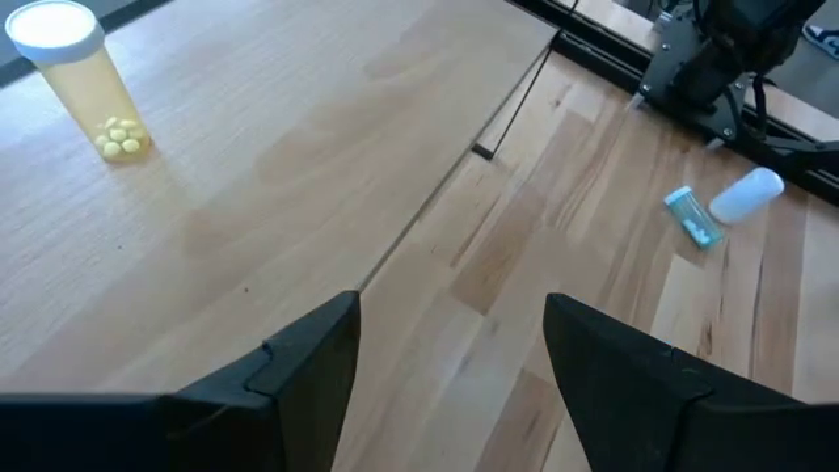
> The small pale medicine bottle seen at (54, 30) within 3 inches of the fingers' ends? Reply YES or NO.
NO.
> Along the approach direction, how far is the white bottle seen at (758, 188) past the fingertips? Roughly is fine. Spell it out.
Twelve inches.
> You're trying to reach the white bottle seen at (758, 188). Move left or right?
Right.
